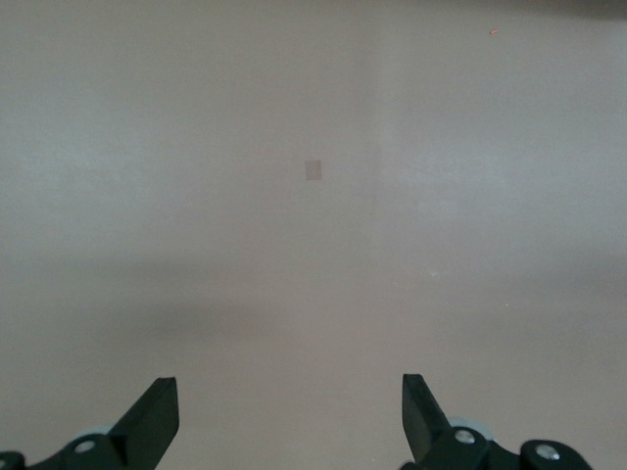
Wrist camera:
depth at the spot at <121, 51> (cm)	55
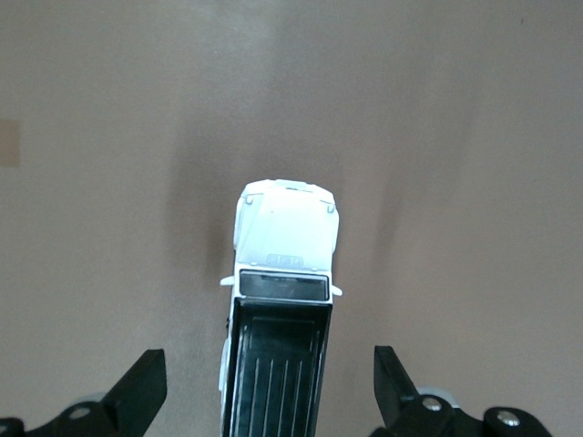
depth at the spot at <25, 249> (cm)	18
